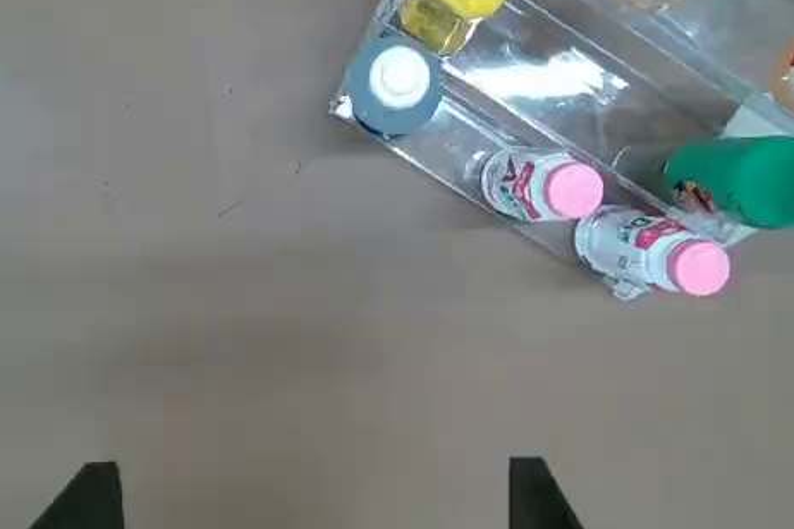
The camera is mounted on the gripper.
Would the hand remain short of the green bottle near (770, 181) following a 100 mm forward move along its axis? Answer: yes
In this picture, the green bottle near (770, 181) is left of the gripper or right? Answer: right
